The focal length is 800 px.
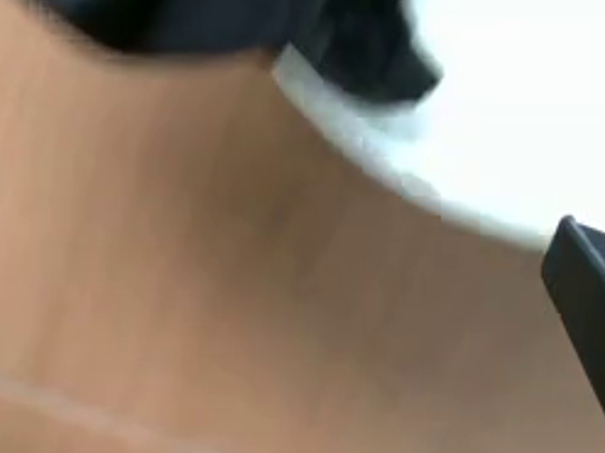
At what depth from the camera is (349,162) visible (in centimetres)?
58.5

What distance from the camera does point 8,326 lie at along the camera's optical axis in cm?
58.7

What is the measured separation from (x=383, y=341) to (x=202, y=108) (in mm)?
222

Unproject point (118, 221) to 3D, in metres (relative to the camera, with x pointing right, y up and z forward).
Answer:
(-0.137, 0.003, 0.580)

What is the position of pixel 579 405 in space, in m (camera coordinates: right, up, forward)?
(0.212, -0.140, 0.634)

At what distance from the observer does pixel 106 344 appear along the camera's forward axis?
23.51 inches

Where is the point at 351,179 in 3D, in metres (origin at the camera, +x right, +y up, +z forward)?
(0.034, 0.033, 0.589)

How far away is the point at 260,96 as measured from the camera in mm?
573

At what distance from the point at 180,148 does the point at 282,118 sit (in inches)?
3.02

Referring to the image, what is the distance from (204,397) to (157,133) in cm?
20.8

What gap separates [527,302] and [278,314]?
0.19 m

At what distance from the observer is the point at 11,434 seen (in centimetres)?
60.2

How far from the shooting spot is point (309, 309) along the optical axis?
23.81 inches

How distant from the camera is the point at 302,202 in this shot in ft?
1.93

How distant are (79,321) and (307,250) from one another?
0.18 metres

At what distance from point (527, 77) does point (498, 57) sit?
0.02m

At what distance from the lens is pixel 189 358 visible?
60.5cm

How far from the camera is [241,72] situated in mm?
569
